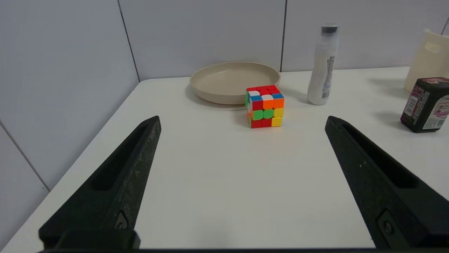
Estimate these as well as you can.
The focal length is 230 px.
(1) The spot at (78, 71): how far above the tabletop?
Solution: Roughly 0.112 m.
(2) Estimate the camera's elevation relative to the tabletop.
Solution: Roughly 0.233 m.
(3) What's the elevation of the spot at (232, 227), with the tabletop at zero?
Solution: Roughly 0.000 m.
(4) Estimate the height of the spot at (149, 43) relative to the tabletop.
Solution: Roughly 0.097 m.
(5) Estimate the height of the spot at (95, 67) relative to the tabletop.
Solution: Roughly 0.099 m.
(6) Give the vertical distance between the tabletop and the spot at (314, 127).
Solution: Roughly 0.000 m.
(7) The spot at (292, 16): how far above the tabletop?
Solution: Roughly 0.138 m.
